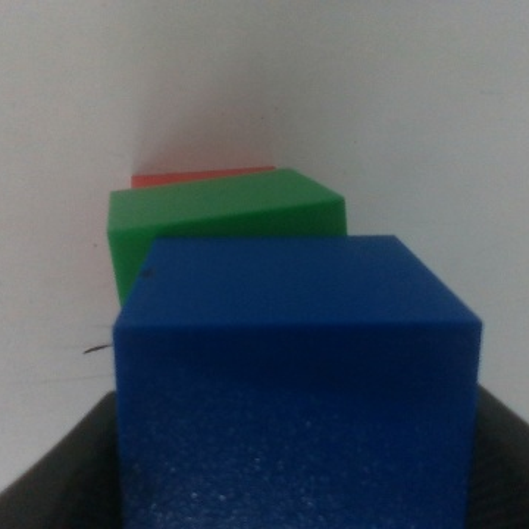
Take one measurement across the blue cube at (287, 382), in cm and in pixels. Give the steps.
Physical span ≈ 5.6 cm
Edge pixels: (116, 382), (476, 382)
Span in pixels = 476 − 116 = 360 px
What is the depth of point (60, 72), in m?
0.209
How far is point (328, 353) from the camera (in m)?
0.093
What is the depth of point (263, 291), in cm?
10.7
